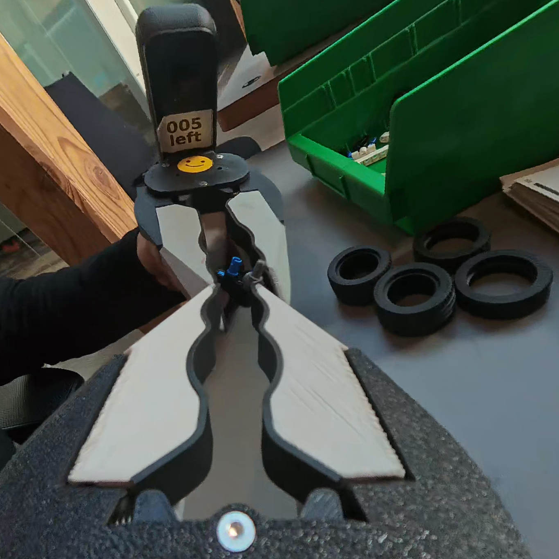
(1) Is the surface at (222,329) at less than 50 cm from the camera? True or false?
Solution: True
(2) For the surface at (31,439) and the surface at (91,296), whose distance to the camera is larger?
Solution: The surface at (91,296)
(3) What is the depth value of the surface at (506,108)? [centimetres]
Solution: Approximately 23.0 cm
